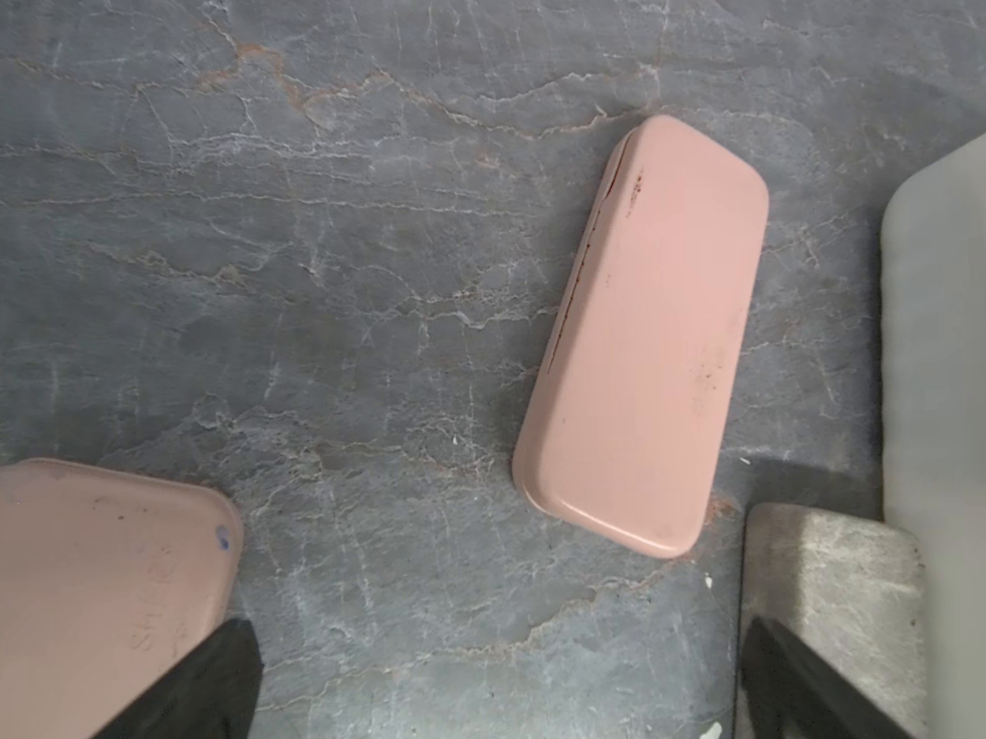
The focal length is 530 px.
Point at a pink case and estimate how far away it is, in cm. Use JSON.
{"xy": [616, 453], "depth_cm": 18.8}
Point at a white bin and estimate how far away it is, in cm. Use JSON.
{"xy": [958, 429], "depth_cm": 22.3}
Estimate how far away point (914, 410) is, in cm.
24.6
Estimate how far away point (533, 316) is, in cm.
22.1
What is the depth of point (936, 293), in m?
0.246
